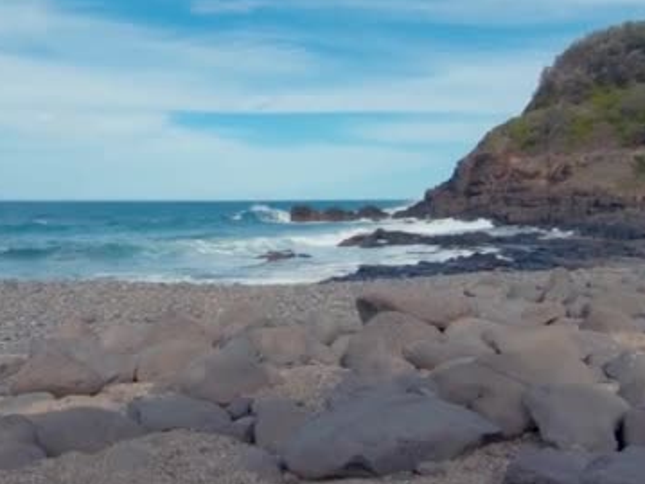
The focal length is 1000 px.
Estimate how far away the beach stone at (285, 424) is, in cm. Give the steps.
Endpoints: (253, 414), (311, 414)
Actual span ~ 26.2 cm
Span in the image = 311 - 253 = 58 px
Distance from the camera = focal length * actual span / span in the image = 1000 * 26.2 / 58 = 451.7 cm
